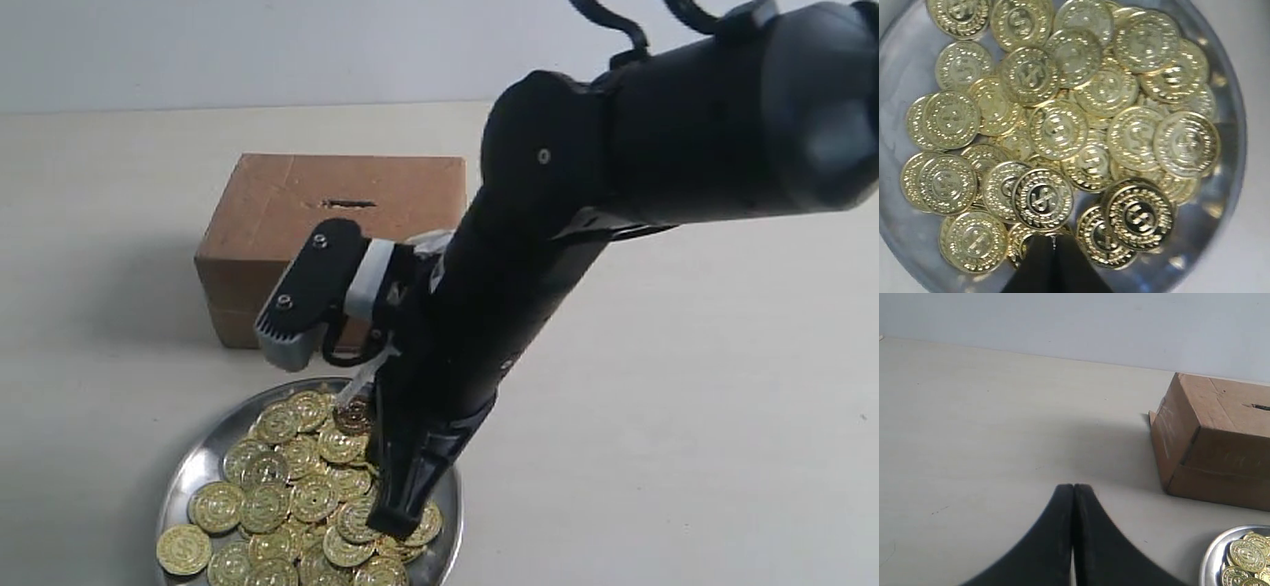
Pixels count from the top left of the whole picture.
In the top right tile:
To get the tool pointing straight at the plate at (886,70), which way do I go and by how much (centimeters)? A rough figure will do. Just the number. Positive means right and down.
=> (-9, -5)
